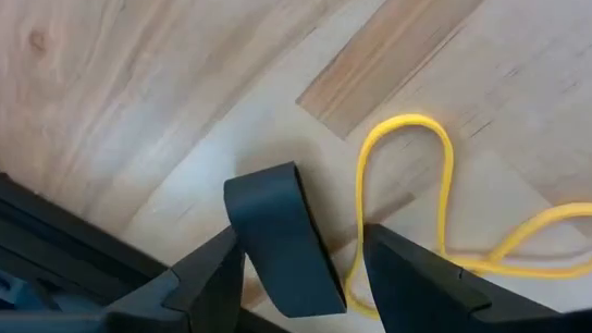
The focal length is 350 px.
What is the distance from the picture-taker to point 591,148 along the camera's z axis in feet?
0.289

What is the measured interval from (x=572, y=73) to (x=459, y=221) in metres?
0.046

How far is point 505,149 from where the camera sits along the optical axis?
0.296 feet

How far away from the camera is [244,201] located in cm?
8.9

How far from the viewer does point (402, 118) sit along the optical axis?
0.087 meters

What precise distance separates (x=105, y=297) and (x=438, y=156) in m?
0.116

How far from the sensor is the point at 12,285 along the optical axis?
107 mm

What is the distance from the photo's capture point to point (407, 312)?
0.079 metres

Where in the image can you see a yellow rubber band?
[405,188]

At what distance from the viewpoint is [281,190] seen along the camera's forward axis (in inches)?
3.42

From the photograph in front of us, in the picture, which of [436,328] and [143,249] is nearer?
[436,328]

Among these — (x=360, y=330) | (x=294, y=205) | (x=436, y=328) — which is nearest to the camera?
(x=436, y=328)

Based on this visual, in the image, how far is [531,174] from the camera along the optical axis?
0.308 feet

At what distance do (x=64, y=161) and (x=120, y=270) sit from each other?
1.71 inches

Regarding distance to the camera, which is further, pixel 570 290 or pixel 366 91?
pixel 570 290

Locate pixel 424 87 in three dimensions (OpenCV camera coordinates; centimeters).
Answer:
(2.9, -1.8, 8.3)

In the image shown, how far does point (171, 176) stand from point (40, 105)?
0.040 metres

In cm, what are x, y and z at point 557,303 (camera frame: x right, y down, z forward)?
(9.0, 4.7, 12.3)
